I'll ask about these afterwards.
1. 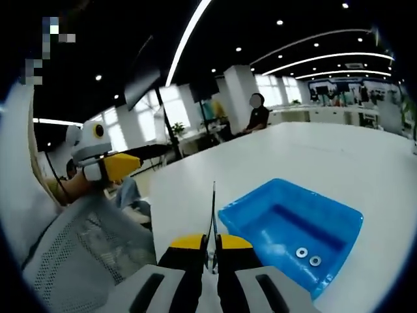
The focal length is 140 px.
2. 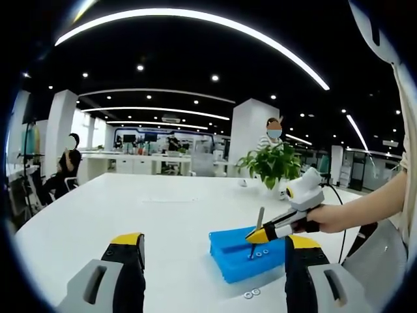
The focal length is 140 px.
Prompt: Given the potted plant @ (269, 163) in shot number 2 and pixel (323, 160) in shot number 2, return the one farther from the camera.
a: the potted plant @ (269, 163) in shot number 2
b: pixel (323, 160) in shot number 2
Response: b: pixel (323, 160) in shot number 2

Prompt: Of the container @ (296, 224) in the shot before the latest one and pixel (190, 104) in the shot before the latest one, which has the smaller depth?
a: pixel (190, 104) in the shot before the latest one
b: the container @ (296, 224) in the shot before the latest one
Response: b: the container @ (296, 224) in the shot before the latest one

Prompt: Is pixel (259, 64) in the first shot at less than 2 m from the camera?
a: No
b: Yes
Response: a: No

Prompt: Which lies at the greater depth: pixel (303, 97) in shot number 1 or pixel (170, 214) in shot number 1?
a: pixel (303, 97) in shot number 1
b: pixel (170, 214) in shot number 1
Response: a: pixel (303, 97) in shot number 1

